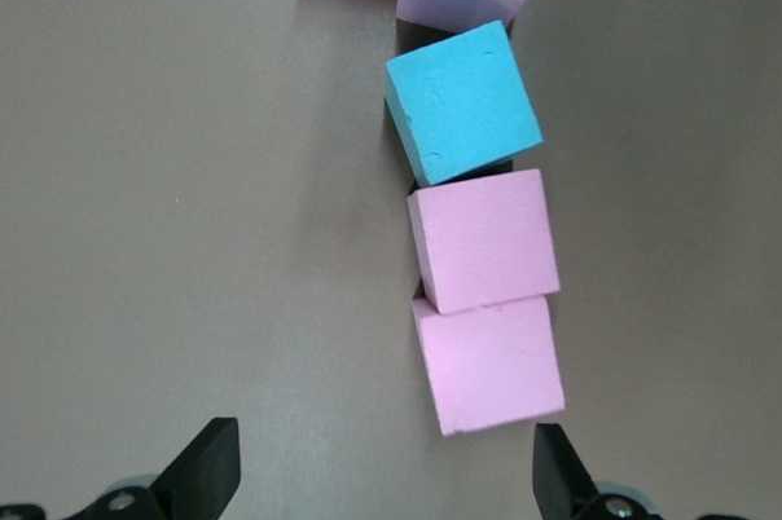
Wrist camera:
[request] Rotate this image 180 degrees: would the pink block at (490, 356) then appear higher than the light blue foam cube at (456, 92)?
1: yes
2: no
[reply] 1: yes
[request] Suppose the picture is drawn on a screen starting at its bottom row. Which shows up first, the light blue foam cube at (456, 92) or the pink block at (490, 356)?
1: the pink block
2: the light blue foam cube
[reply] 1: the pink block
